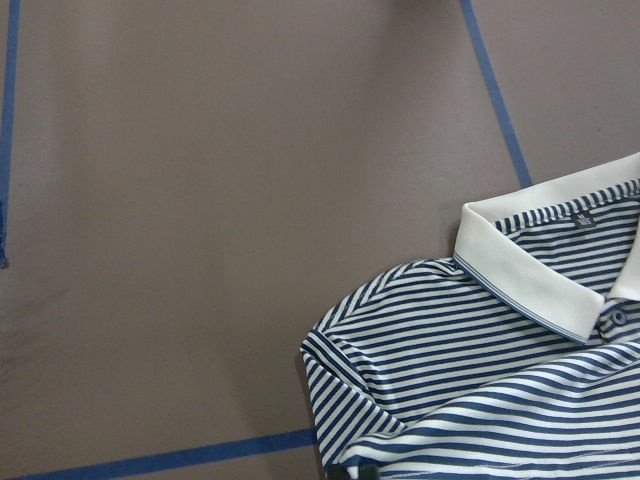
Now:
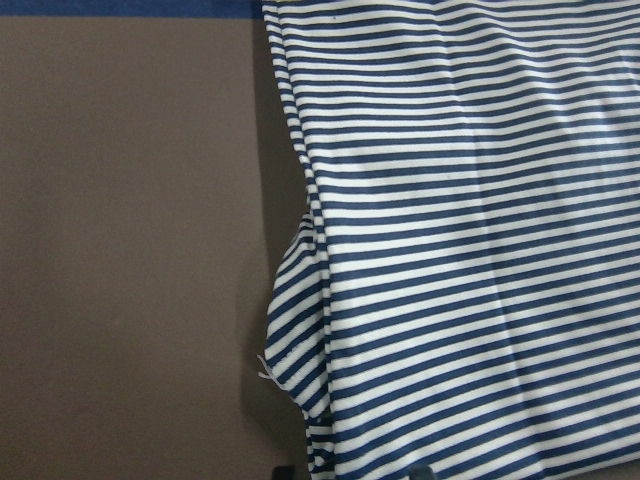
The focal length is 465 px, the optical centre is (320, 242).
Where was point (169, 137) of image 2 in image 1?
out of view
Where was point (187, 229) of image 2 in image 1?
out of view
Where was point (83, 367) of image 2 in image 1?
out of view
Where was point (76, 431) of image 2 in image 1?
out of view
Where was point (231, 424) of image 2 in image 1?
out of view
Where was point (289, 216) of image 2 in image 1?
out of view
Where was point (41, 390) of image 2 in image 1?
out of view
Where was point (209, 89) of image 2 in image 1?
out of view
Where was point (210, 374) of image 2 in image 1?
out of view
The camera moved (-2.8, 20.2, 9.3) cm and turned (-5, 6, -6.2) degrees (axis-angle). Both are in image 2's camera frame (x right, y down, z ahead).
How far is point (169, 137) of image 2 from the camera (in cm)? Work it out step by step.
Match in image 1: out of view, so can't triangulate
Depth by eye ≈ 19.5 cm
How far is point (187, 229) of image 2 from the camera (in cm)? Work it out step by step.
Match in image 1: out of view, so can't triangulate
Depth by eye ≈ 18.7 cm
